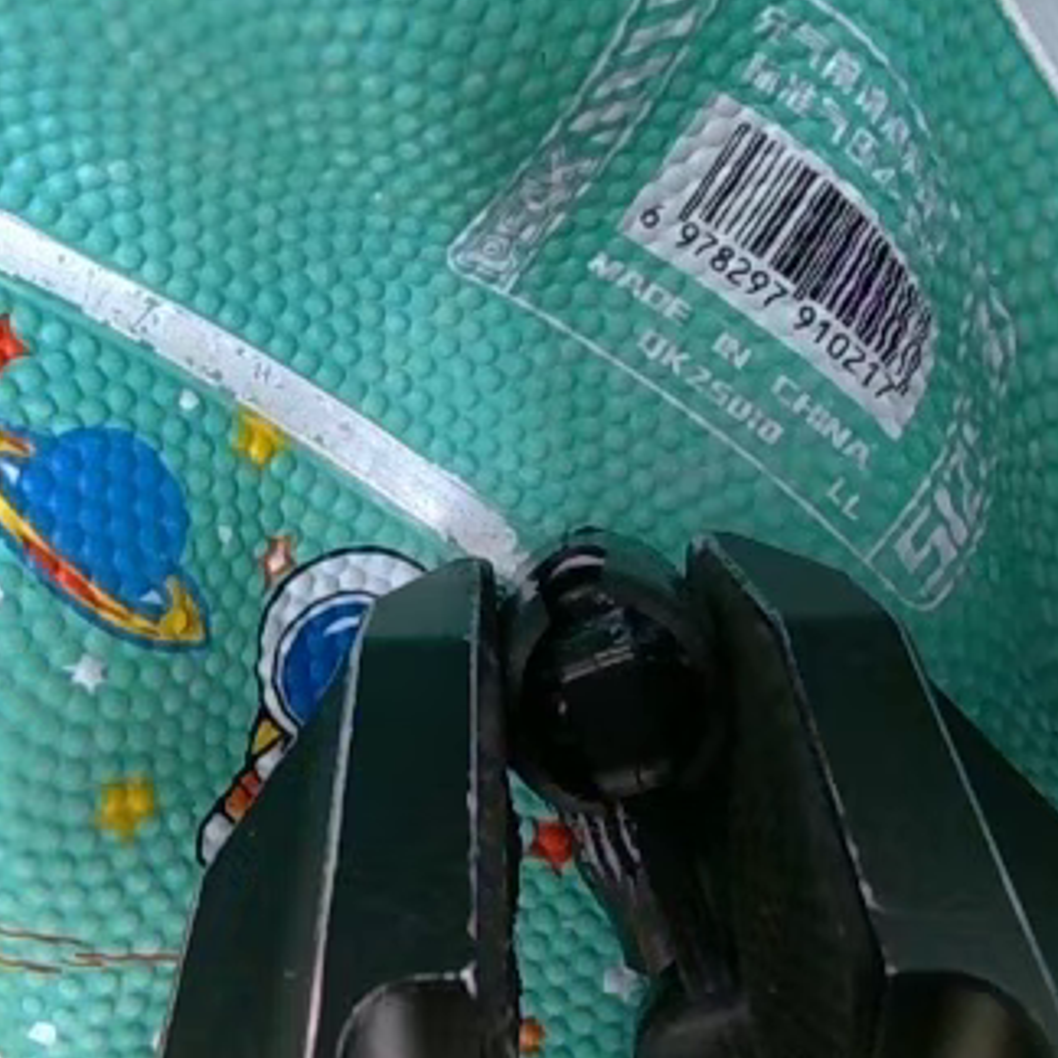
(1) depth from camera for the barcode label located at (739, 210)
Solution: 10.2 centimetres
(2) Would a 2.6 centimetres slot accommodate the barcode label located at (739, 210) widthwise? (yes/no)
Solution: yes
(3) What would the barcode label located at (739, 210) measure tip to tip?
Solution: 2.6 centimetres
